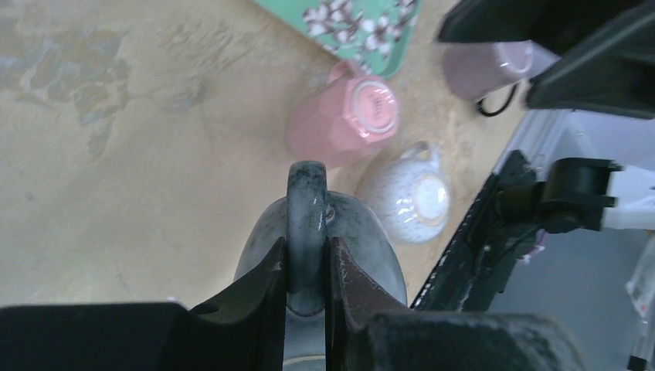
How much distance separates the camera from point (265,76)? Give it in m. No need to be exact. 0.36 meters
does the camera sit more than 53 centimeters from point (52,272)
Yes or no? no
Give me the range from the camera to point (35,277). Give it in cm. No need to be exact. 26 centimeters
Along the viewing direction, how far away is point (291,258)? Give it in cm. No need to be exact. 13 centimeters
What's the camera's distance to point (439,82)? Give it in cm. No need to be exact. 49 centimeters
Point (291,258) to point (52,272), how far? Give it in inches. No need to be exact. 10 inches
